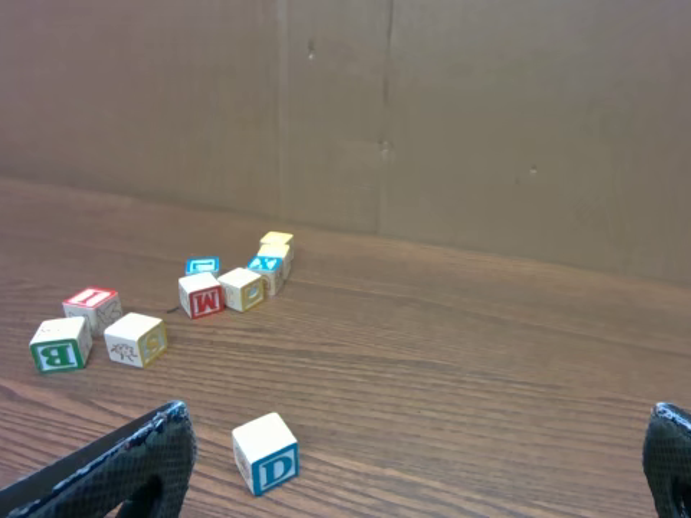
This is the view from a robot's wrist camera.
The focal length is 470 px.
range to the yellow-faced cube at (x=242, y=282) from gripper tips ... 15.2 in
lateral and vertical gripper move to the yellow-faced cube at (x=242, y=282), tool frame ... left 6.6 in / down 5.3 in
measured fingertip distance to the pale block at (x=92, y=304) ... 15.8 in
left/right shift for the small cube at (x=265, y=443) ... left 3.6 in
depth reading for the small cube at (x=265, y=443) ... 10.9 in
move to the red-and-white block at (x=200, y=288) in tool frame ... left 7.9 in / down 5.2 in / forward 12.0 in
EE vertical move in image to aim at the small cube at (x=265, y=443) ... down
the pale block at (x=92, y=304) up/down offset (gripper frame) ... down 5.0 in
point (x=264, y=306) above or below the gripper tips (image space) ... above
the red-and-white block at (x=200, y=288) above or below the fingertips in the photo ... above
